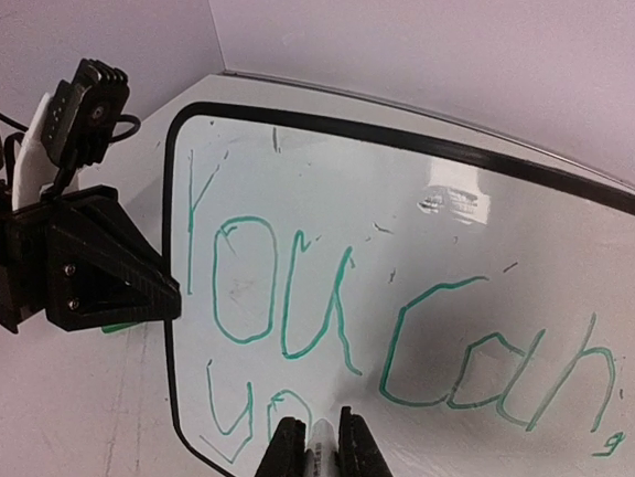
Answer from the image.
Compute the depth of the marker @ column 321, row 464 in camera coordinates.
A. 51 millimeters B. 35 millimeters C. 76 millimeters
C
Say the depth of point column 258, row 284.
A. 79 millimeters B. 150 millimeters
B
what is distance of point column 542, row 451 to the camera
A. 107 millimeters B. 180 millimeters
A
